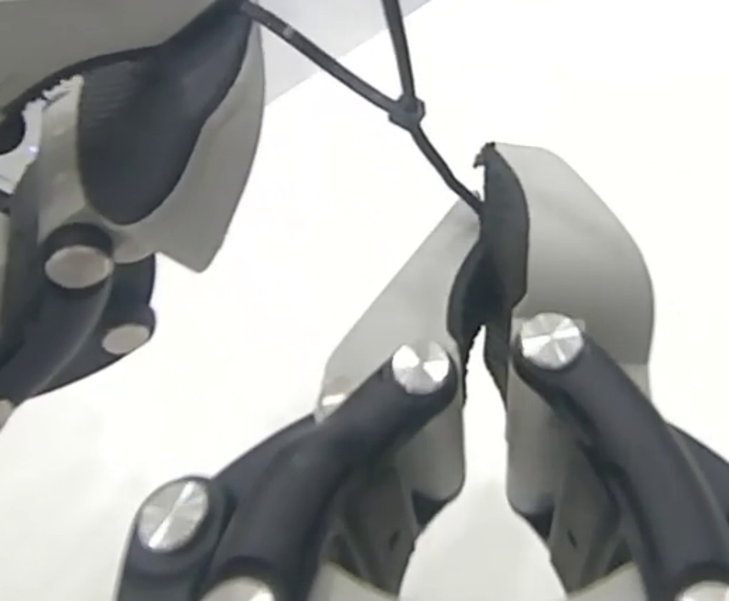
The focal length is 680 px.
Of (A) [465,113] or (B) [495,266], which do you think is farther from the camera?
(A) [465,113]

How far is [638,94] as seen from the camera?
354 millimetres

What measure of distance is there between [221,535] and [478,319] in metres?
0.06

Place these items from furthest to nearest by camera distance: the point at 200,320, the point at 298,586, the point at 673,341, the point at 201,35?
the point at 200,320 > the point at 673,341 > the point at 201,35 > the point at 298,586

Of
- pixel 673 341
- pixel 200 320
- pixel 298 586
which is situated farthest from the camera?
pixel 200 320

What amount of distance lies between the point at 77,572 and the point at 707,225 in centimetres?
30.0

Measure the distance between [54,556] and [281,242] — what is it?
0.642ft

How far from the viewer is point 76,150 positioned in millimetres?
108

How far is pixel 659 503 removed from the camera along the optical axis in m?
0.07

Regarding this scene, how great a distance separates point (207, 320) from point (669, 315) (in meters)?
0.26

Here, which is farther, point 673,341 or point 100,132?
point 673,341

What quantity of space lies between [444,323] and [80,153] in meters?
0.06

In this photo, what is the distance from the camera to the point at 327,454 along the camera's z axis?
8.1 cm

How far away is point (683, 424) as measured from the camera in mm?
209

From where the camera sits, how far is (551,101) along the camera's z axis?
39.7 centimetres

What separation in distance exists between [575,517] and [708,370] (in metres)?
0.16

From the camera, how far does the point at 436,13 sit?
0.63m

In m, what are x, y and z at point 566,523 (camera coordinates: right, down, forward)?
(0.029, 0.030, 0.089)

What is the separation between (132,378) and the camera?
1.272ft

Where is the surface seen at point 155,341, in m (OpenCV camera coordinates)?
(-0.113, 0.019, 0.407)

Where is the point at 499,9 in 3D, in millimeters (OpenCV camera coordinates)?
(132, -279, 561)

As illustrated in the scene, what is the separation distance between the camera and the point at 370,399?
0.282 feet
